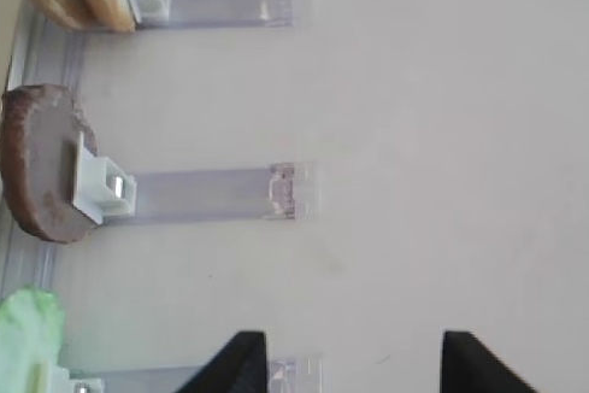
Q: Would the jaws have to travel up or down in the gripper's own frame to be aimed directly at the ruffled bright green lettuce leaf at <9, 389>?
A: down
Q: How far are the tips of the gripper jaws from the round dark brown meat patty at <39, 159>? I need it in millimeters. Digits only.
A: 250
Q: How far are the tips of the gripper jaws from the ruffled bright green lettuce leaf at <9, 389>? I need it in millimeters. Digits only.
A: 218
